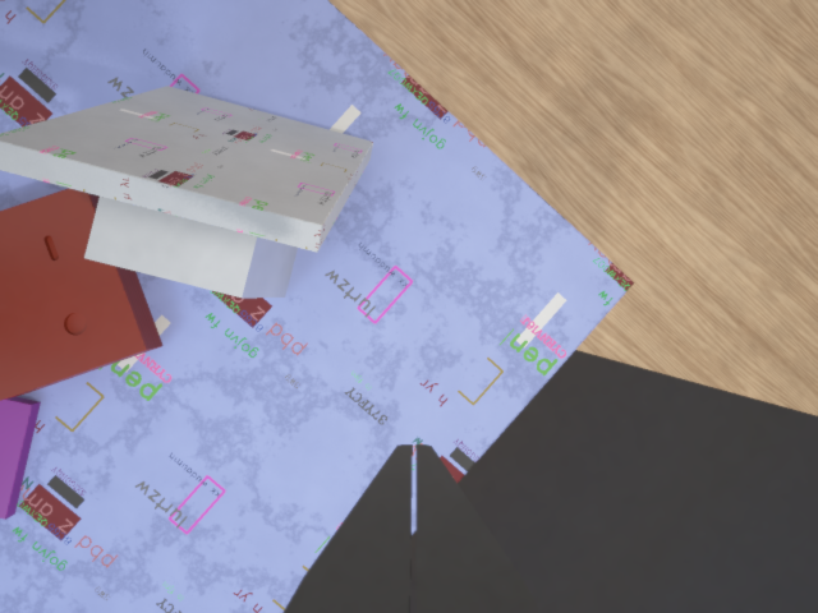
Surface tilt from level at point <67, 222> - 0 degrees
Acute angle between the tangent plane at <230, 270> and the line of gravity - 90 degrees
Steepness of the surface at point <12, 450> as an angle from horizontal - 0 degrees
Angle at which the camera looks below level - 87 degrees
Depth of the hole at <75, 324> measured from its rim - 0.4 centimeters
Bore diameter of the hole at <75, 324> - 1.7 centimeters
